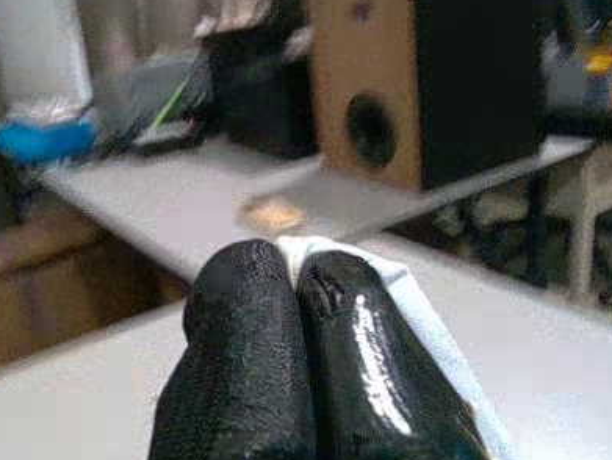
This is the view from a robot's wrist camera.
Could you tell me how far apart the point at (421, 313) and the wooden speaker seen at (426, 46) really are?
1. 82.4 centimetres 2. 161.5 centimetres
1
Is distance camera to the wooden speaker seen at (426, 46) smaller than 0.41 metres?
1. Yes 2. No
2
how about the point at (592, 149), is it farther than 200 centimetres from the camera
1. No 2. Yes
1
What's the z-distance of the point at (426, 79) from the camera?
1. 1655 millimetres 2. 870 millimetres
2
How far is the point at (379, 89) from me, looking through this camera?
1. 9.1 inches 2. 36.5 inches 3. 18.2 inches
2
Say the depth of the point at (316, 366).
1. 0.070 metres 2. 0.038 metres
1
